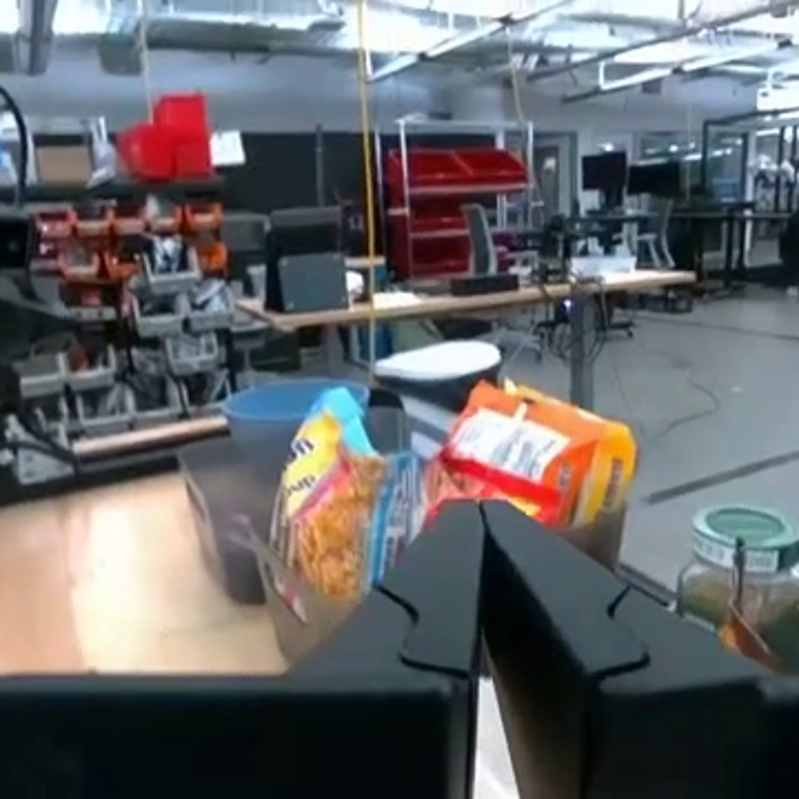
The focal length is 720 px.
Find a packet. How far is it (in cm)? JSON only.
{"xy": [349, 491], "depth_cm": 36.5}
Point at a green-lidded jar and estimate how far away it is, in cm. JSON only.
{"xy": [735, 529], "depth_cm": 30.7}
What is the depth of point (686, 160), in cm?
554.8
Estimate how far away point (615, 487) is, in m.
0.394
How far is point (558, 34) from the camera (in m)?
5.305
